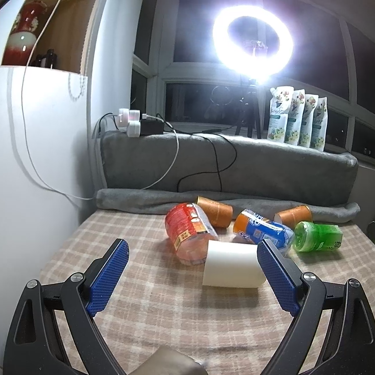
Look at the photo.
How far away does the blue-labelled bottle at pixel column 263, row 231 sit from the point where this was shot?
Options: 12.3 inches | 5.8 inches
12.3 inches
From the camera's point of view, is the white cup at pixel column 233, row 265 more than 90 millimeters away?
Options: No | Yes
Yes
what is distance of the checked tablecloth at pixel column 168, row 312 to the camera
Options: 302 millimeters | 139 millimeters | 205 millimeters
205 millimeters
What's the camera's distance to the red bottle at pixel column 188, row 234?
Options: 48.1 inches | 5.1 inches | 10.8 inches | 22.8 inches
10.8 inches
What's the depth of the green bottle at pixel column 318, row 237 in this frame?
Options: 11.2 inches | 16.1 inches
11.2 inches
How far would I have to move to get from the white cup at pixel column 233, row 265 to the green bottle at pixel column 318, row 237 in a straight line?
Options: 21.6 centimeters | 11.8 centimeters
21.6 centimeters
